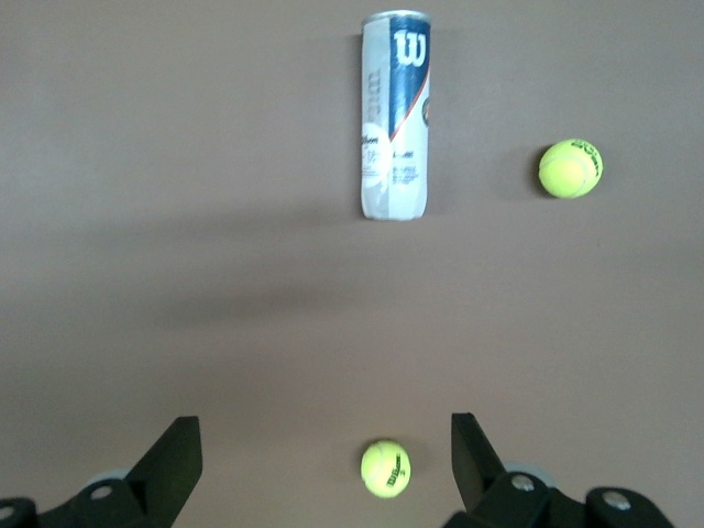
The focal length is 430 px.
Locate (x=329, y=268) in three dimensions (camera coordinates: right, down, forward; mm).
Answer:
(-32, 4, 549)

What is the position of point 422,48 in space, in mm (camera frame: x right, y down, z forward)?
(70, -223, 435)

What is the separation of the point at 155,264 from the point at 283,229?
6.78 inches

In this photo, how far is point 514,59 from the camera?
1.614 ft

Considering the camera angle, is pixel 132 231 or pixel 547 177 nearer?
pixel 547 177

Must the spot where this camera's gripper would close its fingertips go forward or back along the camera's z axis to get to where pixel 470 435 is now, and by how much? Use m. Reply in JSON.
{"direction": "back", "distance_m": 0.034}

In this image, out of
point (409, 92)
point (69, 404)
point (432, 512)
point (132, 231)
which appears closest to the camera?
point (409, 92)

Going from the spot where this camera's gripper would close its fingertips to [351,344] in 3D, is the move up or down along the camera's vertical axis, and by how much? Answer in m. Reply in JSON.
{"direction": "down", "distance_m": 0.047}

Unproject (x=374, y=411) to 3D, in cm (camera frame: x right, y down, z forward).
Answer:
(2.8, 20.5, 59.7)

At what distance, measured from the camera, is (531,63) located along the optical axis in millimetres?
493

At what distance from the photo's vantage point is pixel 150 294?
0.55 metres

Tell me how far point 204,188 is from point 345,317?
24.2 cm

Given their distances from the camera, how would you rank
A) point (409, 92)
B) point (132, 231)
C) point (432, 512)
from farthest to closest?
point (432, 512), point (132, 231), point (409, 92)

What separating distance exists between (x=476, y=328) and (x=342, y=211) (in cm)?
23.7

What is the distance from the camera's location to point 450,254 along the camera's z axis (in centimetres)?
54.6

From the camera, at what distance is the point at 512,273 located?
55.2 cm

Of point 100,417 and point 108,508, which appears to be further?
point 100,417

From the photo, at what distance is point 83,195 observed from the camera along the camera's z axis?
0.52 metres

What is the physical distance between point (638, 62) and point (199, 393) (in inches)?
27.30

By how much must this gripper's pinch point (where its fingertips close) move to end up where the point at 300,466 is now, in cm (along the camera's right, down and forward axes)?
(-6.8, 23.3, 45.3)

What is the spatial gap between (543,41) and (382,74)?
0.21 m

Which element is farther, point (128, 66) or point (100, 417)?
point (100, 417)

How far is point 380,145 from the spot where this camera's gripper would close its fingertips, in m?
0.34

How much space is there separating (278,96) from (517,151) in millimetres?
294

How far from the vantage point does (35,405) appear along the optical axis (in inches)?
23.21

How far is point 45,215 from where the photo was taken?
52.9 centimetres

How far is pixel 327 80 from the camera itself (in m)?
0.50
